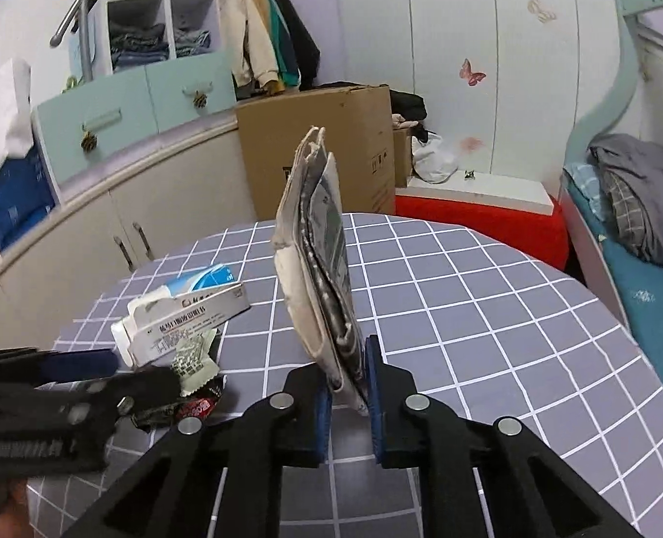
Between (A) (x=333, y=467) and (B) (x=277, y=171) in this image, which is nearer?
(A) (x=333, y=467)

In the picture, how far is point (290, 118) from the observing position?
822mm

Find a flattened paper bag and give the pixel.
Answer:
[317, 262]

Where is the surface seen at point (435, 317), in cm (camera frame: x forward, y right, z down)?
(20.1, 7.3, 3.4)

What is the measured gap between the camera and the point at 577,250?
86.8cm

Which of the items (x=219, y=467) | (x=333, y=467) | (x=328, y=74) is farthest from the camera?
(x=328, y=74)

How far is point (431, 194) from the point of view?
3.837ft

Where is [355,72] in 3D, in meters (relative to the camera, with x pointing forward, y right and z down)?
(1.255, 0.102, -0.975)

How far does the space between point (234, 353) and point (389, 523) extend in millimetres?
148

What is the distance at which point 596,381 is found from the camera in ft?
0.409

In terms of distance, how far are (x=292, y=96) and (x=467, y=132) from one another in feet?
2.900

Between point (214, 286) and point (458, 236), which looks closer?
point (214, 286)

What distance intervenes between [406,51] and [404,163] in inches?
22.97

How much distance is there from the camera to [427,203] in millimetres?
1152

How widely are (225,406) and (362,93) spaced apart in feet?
2.765

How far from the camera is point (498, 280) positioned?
0.220 metres

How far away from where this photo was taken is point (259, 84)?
3.202 ft

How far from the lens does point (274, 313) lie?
0.228 m
